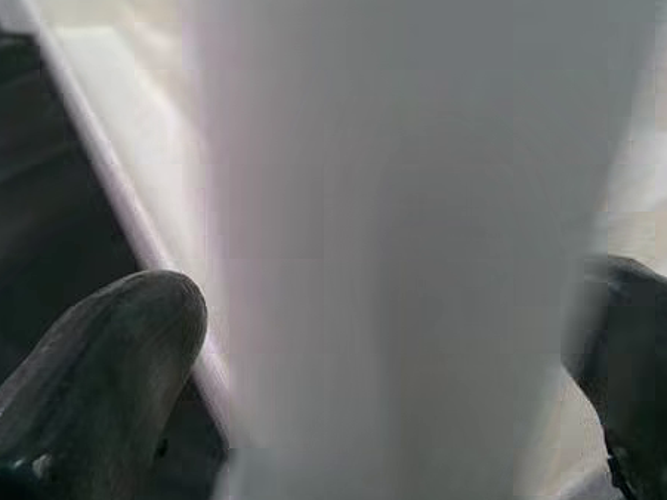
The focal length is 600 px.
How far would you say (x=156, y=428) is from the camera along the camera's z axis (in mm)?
84

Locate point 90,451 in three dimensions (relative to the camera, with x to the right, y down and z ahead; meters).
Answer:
(-0.026, 0.022, 0.065)

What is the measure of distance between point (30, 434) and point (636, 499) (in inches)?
2.83

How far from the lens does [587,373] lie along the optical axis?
3.30 inches

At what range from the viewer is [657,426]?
7.2cm

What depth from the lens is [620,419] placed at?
78 mm

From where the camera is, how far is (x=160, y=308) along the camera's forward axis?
8.3 centimetres

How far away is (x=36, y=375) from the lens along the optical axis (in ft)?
0.211

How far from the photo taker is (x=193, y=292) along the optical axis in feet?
0.281

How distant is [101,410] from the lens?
6.7cm

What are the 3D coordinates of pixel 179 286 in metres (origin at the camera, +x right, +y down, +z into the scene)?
(-0.022, 0.005, 0.086)

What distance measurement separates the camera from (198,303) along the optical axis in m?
0.085

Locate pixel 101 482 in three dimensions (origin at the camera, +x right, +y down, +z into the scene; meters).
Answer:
(-0.026, 0.026, 0.067)
